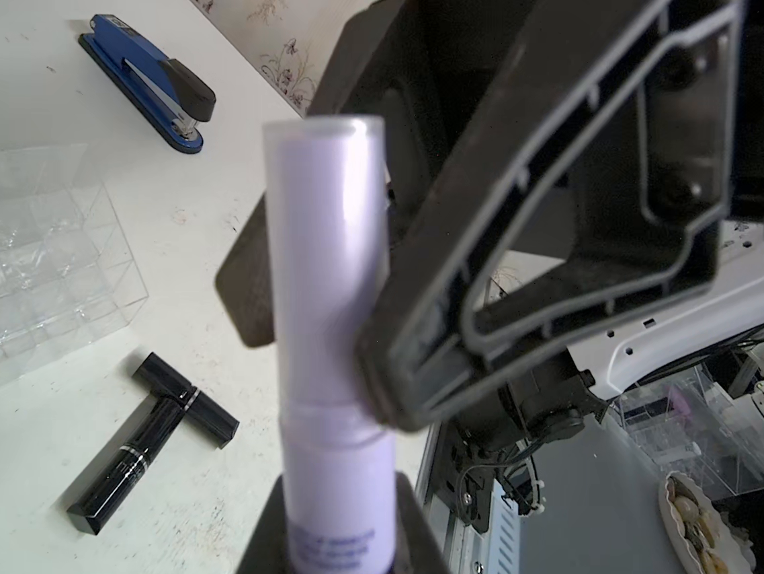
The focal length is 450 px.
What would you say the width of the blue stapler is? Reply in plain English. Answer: 2.4 inches or so.
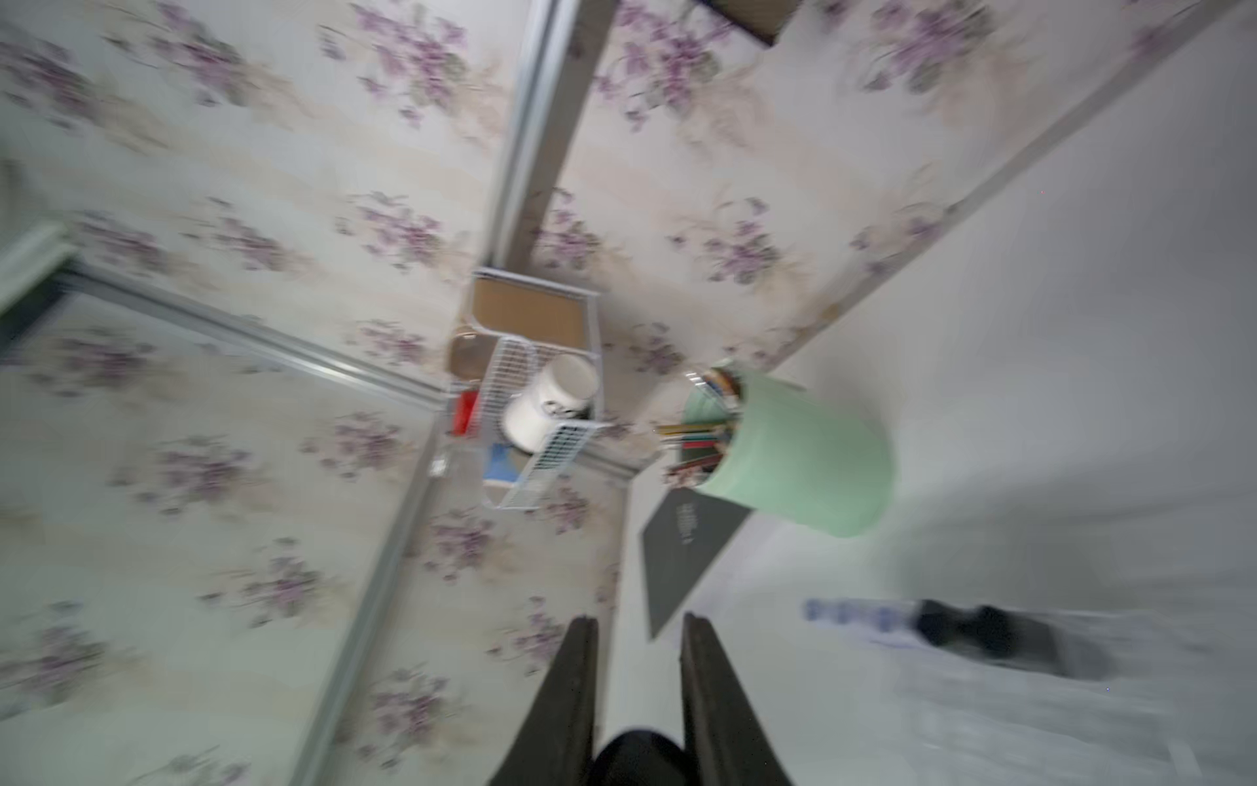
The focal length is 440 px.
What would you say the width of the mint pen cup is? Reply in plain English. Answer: 3.7 inches or so.
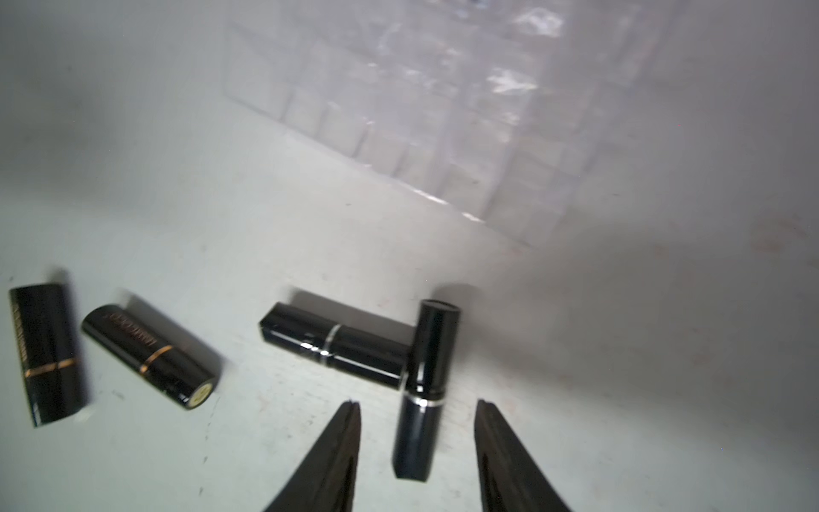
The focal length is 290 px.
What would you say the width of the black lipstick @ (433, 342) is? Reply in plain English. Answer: 0.8 inches or so.
